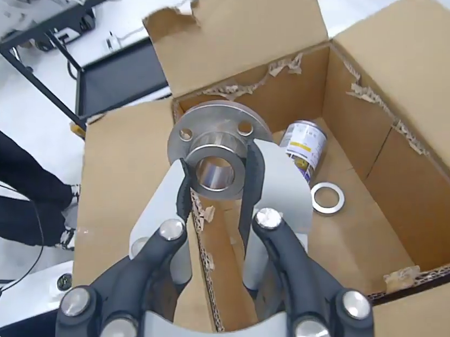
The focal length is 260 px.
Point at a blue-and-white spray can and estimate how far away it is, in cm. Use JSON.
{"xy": [304, 142], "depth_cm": 38.4}
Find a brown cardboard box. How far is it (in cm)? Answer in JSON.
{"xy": [428, 80], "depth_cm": 26.6}
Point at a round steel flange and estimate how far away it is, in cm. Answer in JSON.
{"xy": [216, 128], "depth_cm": 13.0}
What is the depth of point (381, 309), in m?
0.19
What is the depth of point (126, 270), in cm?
7.4
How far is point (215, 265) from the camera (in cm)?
27.5
